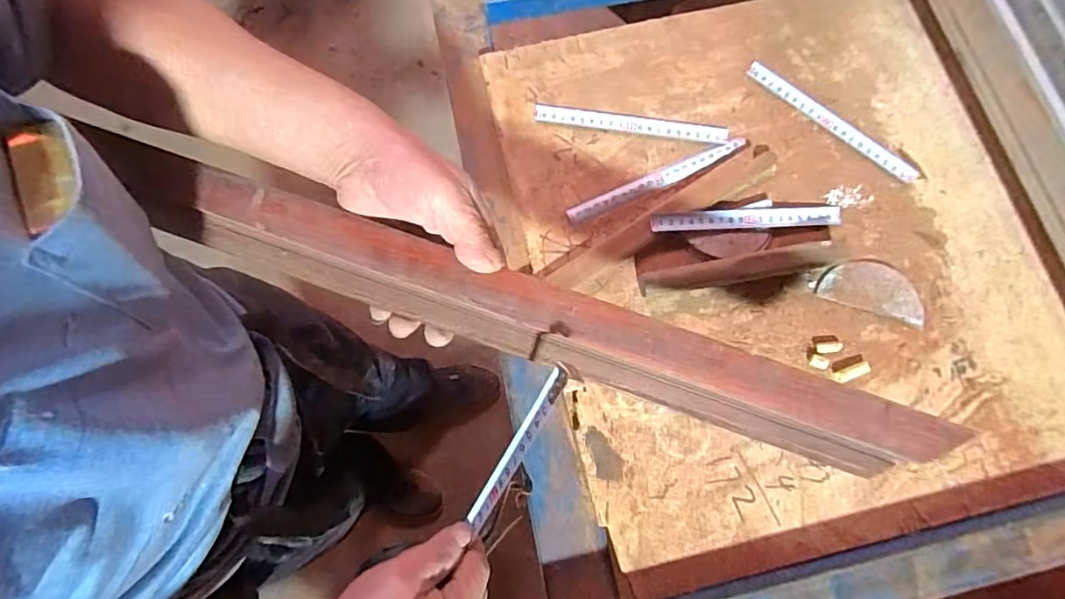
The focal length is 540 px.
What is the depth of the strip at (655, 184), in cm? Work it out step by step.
Opposite edges: (569, 220), (747, 141)
Real span ≈ 19.5 cm
Span in pixels = √((747 − 569)² + (220 − 141)²) = 195 px
Distance = focal length × real span ÷ span in pixels = 540 × 19.5 ÷ 195 = 54.0 cm
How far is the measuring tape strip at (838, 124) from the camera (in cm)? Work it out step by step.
Opposite edges: (749, 68), (918, 180)
Real span ≈ 21.0 cm
Span in pixels = √((918 − 749)² + (180 − 68)²) = 203 px
Distance = focal length × real span ÷ span in pixels = 540 × 21.0 ÷ 203 = 55.9 cm
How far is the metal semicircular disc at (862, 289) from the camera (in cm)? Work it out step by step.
Opposite edges: (813, 281), (925, 316)
Real span ≈ 11.0 cm
Span in pixels = √((925 − 813)² + (316 − 281)²) = 117 px
Distance = focal length × real span ÷ span in pixels = 540 × 11.0 ÷ 117 = 50.8 cm
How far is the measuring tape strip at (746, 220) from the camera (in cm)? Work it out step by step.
Opposite edges: (649, 223), (841, 213)
Real span ≈ 18.5 cm
Span in pixels = √((841 − 649)² + (223 − 213)²) = 192 px
Distance = focal length × real span ÷ span in pixels = 540 × 18.5 ÷ 192 = 52.0 cm
